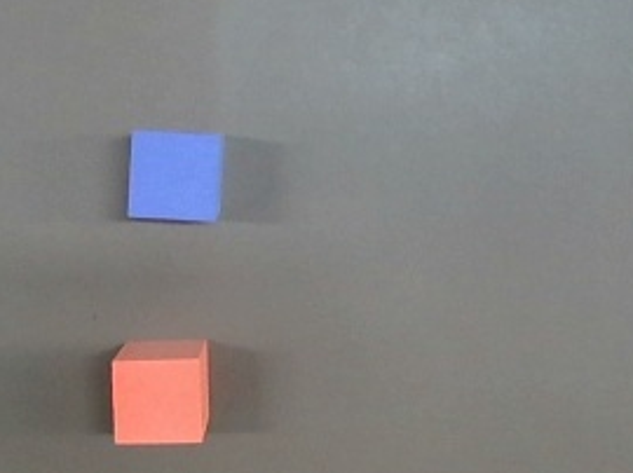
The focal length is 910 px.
Scanning upward from the bottom edge of the image, which of the sky-blue block at (174, 165) or the orange block at (158, 371) do you hit first?
Answer: the orange block
If the robot turns its camera a little to the right, does the orange block at (158, 371) move toward the middle of the view?
Answer: no
